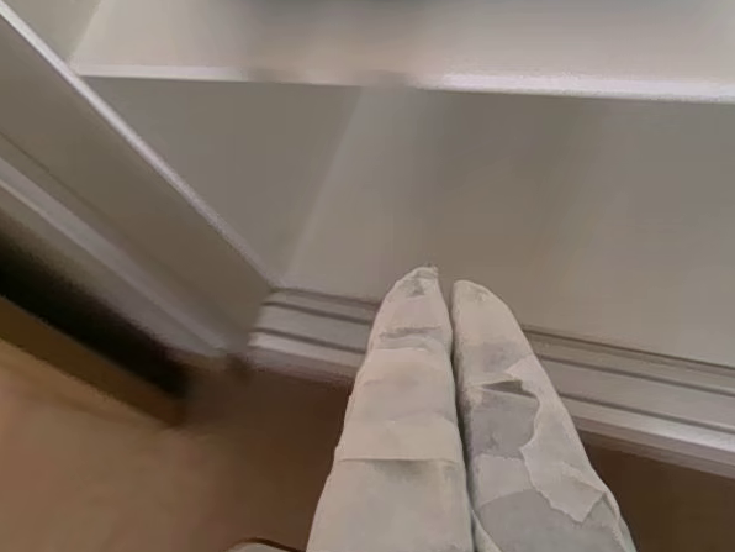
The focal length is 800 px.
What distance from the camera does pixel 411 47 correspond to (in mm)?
608

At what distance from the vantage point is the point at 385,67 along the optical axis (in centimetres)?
60.7

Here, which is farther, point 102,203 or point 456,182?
point 456,182

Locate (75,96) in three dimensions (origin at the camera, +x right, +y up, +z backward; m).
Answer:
(-0.290, 0.177, -0.806)

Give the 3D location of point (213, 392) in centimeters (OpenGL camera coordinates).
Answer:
(-24.5, -18.5, -125.5)

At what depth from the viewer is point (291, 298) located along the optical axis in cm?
118.0

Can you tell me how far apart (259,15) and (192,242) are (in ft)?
1.31

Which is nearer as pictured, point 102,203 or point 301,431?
point 102,203

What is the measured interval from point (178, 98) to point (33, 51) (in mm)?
194

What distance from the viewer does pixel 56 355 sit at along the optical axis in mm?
1016

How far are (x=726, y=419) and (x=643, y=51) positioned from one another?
1.655ft

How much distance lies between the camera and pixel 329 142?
123.7 centimetres

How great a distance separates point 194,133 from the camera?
3.137 ft

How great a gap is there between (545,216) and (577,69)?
54.8 centimetres

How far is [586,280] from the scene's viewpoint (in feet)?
3.33

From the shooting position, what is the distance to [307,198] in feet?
3.97

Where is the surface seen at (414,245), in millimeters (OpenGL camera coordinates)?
(67, 42, -1134)

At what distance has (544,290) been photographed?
1.03 meters

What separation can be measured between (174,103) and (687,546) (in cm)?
77.9

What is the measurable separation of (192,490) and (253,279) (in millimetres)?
339
